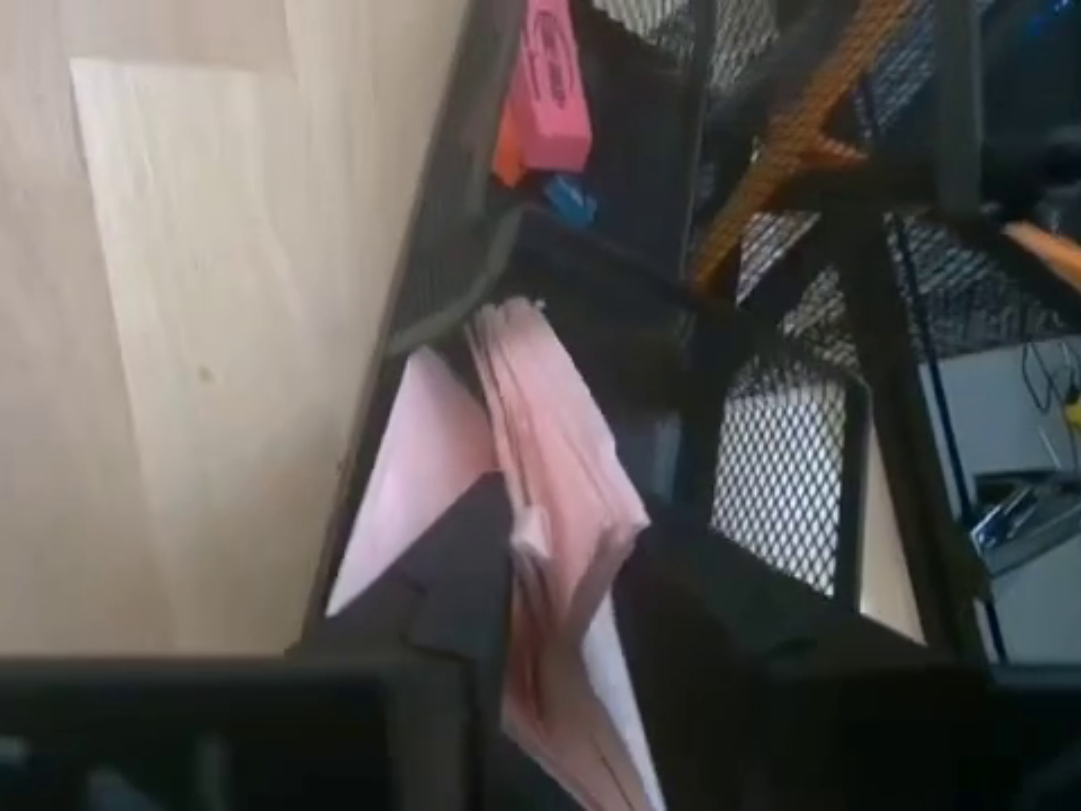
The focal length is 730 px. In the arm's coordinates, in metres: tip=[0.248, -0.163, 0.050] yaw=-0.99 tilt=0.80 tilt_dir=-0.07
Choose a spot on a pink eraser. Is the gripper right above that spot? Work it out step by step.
Pink eraser: pixel (546, 91)
Where the gripper would land: (550, 525)
Gap right in the picture ≈ 0.029 m
Gap up in the picture ≈ 0.110 m
Picture right, in the arm's axes = (cos(yaw), sin(yaw)) = (cos(-0.99), sin(-0.99)) = (0.549, -0.836)
Picture up, in the arm's axes = (-sin(yaw), cos(yaw)) = (0.836, 0.549)
Move = gap right × picture right + gap up × picture up = 0.029 × (0.549, -0.836) + 0.110 × (0.836, 0.549) = (0.108, 0.036) m
Target = tip + move = (0.248, -0.163) + (0.108, 0.036) = (0.356, -0.127) m
Length of the move = √(0.108² + 0.036²) = 0.114 m
Lined up (within 0.02 m)? 0.114 ≥ 0.02, so no
